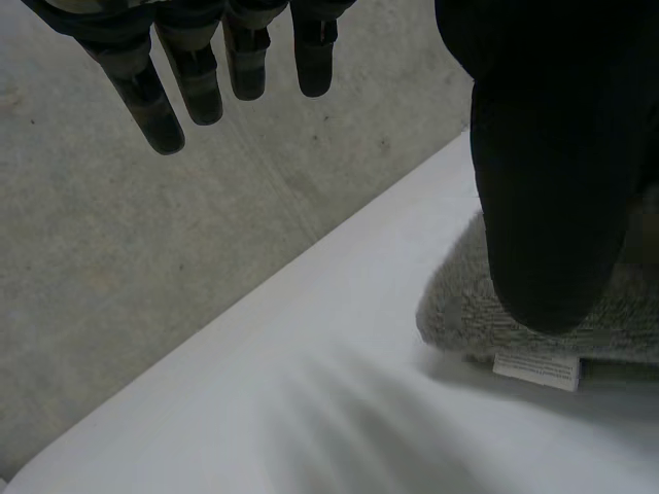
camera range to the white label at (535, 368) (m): 0.22
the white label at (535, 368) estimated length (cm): 4
